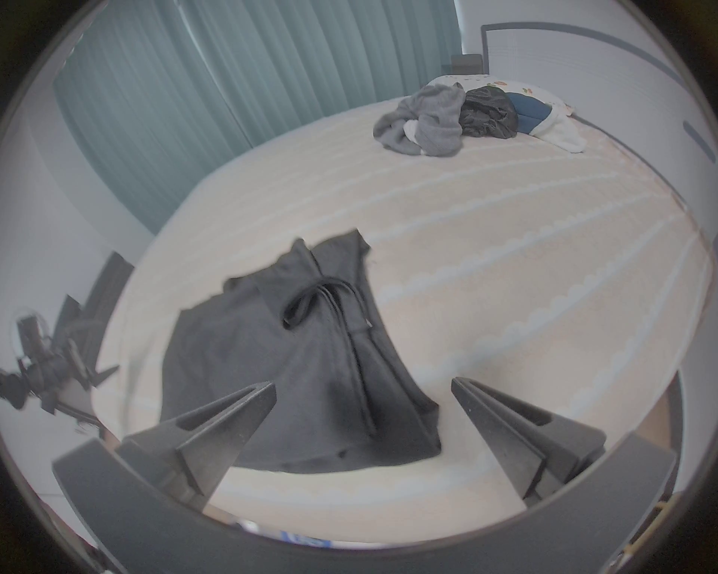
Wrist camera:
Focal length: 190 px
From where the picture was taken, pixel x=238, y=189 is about 49.6 cm away.
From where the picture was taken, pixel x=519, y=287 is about 14.4 cm away.
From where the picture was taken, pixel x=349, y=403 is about 12.8 cm away.
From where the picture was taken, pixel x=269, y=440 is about 12.2 cm away.
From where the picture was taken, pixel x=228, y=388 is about 15.3 cm away.
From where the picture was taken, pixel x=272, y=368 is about 15.5 cm away.
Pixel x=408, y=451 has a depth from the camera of 10.3 cm.
